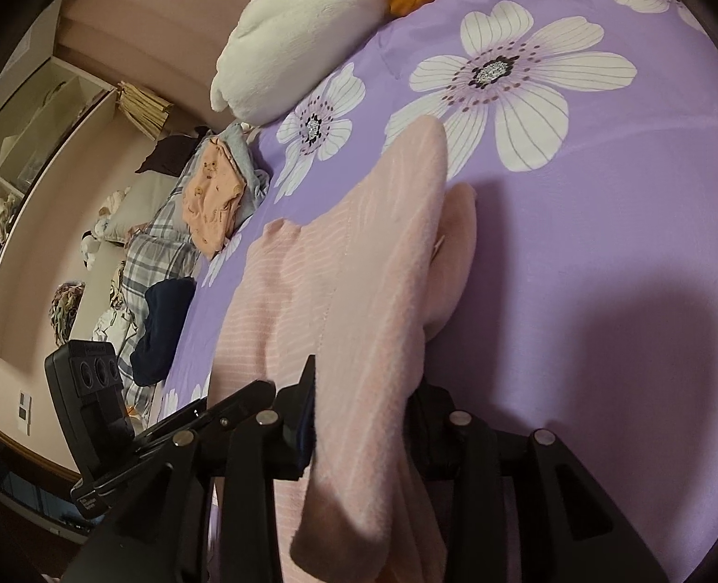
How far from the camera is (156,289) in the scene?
68.6cm

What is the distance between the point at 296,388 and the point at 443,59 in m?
0.33

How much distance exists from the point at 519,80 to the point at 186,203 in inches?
27.44

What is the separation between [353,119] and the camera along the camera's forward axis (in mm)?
324

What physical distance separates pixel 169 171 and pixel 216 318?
3.889 ft

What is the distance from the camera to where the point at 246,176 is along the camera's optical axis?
492mm

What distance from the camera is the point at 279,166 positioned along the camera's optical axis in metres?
0.50

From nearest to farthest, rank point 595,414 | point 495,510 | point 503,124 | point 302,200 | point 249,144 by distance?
point 495,510 < point 595,414 < point 503,124 < point 302,200 < point 249,144

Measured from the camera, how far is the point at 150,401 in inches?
28.58

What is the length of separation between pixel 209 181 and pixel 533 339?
25.42 inches

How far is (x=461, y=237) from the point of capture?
12.0 centimetres

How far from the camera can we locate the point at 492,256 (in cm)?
11.8

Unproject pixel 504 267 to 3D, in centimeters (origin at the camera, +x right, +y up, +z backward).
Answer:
(6.3, 1.0, -11.2)

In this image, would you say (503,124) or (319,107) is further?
(319,107)

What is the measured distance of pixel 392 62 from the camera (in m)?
0.27

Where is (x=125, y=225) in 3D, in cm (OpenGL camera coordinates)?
(-110.7, 31.4, -99.2)

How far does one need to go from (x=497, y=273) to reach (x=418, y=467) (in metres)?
0.09

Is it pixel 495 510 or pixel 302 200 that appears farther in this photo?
pixel 302 200

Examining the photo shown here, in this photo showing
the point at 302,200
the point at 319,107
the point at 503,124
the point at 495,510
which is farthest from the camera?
the point at 319,107

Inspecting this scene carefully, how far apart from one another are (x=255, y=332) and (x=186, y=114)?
1730mm

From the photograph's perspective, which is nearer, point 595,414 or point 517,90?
point 595,414

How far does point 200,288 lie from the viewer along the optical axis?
634mm

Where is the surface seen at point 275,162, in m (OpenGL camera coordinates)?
(-0.167, 0.256, -0.509)
